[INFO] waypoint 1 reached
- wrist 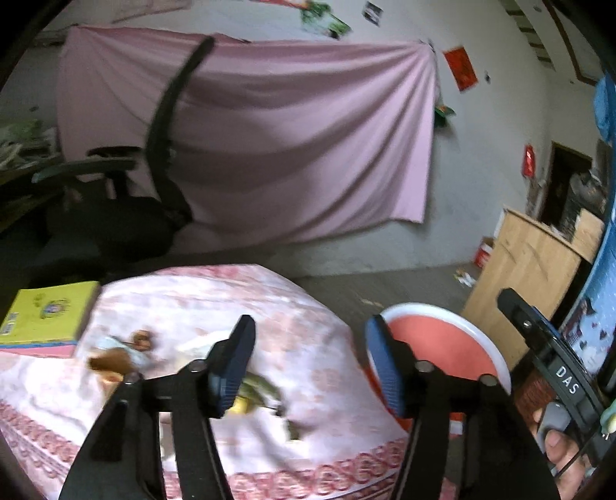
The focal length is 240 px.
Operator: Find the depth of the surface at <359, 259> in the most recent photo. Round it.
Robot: Around 143 cm.
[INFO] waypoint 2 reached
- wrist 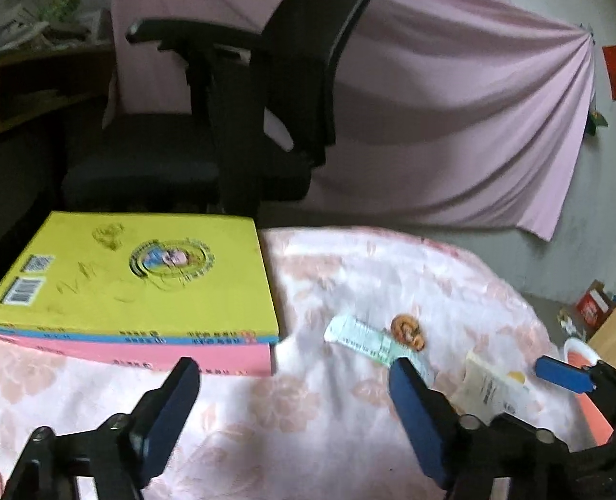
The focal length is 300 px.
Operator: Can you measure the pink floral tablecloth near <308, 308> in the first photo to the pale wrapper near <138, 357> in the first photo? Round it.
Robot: ~23 cm
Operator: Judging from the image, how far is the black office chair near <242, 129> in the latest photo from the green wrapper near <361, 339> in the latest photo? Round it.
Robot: I'd say 28 cm.
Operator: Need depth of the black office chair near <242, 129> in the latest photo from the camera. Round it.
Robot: The depth is 33 cm.
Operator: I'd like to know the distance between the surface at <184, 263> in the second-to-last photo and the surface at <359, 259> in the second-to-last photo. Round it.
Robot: Close to 99 cm.
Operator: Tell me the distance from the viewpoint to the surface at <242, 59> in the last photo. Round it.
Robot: I'd estimate 28 cm.
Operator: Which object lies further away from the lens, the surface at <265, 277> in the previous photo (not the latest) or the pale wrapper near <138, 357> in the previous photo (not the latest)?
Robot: The surface at <265, 277> in the previous photo (not the latest) is farther.
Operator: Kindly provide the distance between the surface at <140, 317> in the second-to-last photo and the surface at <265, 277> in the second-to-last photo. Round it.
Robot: About 20 cm, straight-line.
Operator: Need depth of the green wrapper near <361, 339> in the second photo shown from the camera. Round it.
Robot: The green wrapper near <361, 339> in the second photo shown sits about 18 cm away.
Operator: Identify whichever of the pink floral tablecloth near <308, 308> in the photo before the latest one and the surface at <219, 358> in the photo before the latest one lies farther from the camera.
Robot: Farther: the pink floral tablecloth near <308, 308> in the photo before the latest one
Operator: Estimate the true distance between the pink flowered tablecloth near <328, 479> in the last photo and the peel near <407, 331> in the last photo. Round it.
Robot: About 12 cm.
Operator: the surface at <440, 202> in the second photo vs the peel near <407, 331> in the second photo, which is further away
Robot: The surface at <440, 202> in the second photo is the more distant one.
